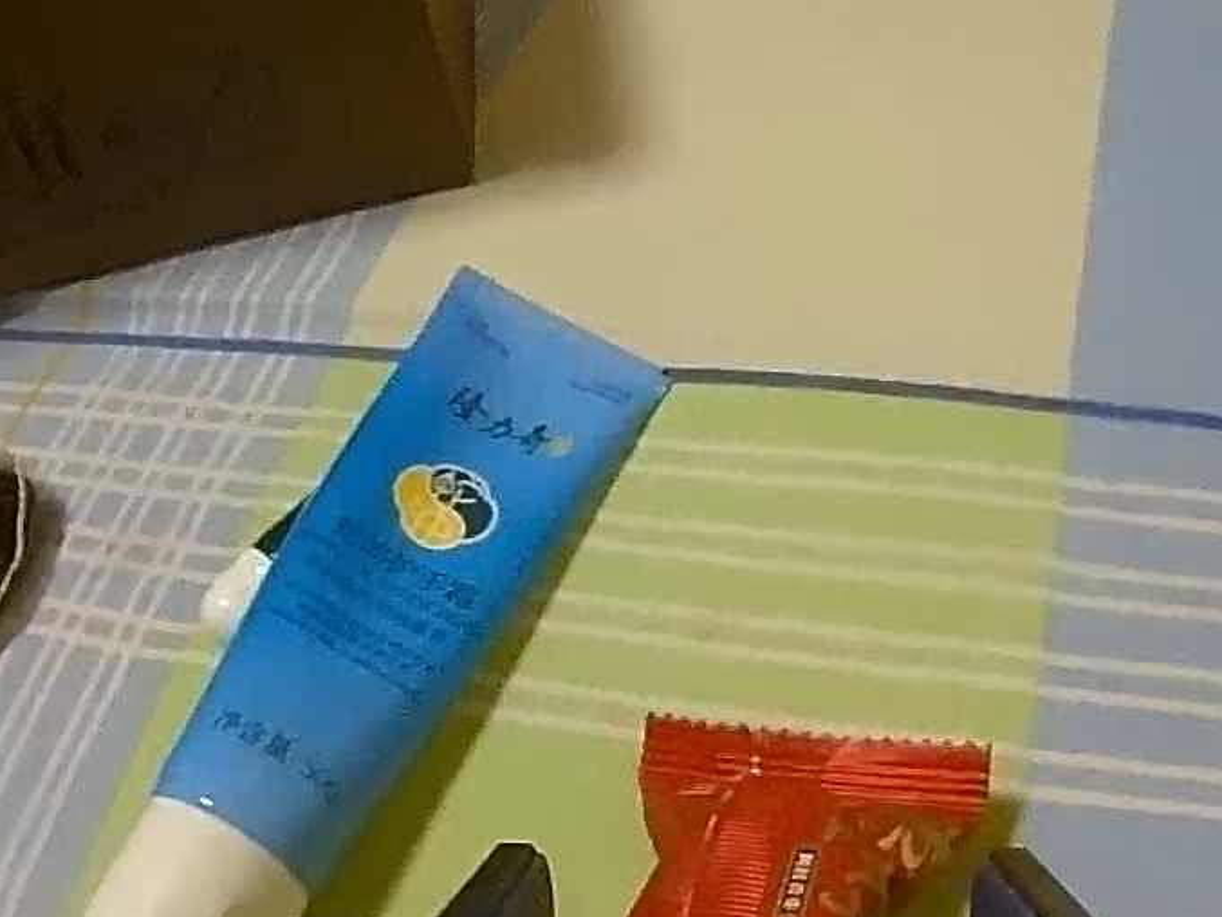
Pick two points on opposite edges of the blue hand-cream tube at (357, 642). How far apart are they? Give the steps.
Actual span ≈ 3.7 cm
Edges: (262, 578), (455, 709)
Span in pixels = sqrt((455 - 262)^2 + (709 - 578)^2) = 233 px
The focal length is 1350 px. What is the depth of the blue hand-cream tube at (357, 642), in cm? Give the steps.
Distance from the camera = focal length * actual span / span in pixels = 1350 * 3.7 / 233 = 21.4 cm
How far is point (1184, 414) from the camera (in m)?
0.236
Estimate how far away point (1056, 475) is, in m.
0.230
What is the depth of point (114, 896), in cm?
17.1
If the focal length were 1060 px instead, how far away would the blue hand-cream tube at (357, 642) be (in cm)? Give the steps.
Distance from the camera = focal length * actual span / span in pixels = 1060 * 3.7 / 233 = 16.8 cm
